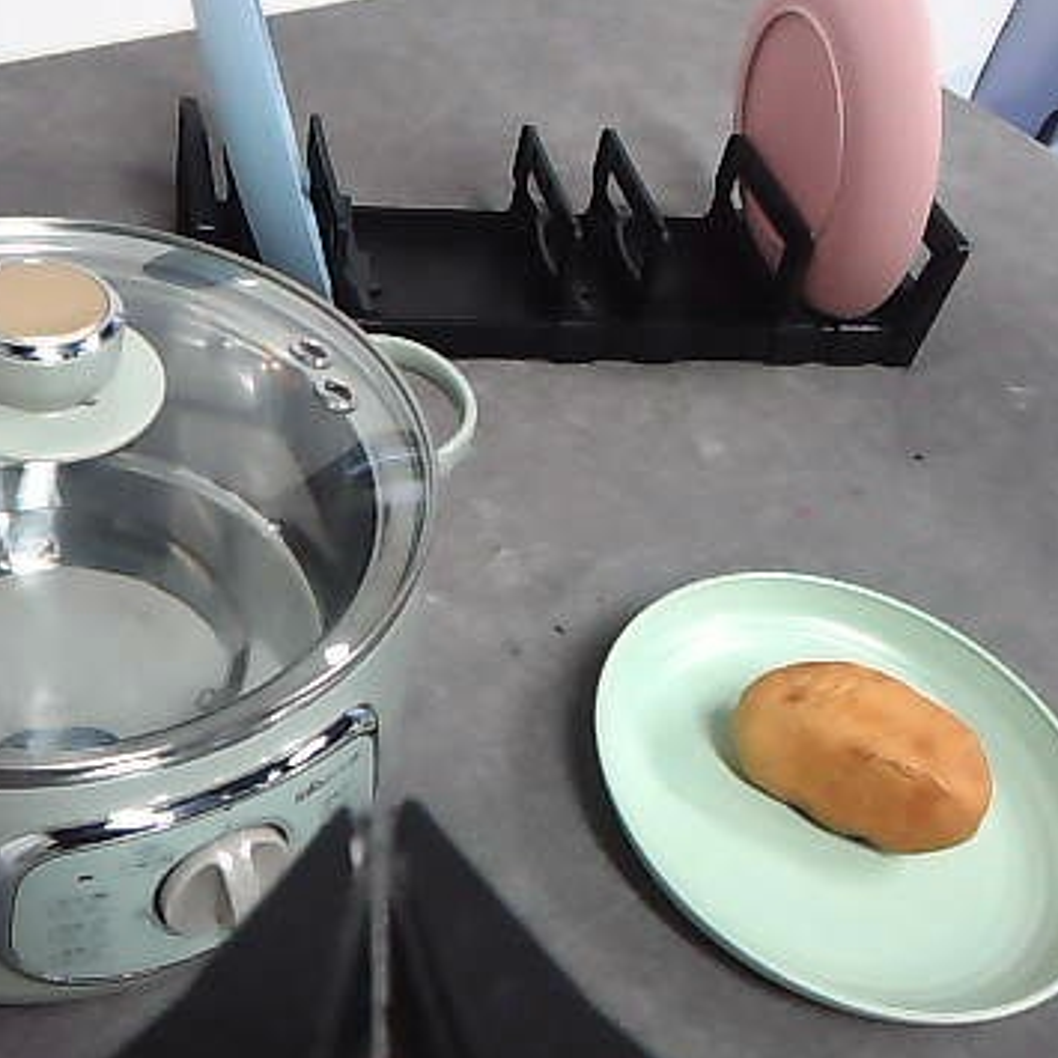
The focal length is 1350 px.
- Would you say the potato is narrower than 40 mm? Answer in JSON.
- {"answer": false}
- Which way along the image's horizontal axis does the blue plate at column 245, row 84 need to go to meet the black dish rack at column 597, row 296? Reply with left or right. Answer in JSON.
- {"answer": "right"}
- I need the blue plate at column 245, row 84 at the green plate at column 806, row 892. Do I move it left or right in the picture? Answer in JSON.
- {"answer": "right"}
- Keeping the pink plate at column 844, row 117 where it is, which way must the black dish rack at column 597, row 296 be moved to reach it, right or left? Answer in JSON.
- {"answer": "right"}
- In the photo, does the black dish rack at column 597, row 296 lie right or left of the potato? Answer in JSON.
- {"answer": "left"}
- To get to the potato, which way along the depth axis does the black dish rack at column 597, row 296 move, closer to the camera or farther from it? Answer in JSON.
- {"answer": "closer"}
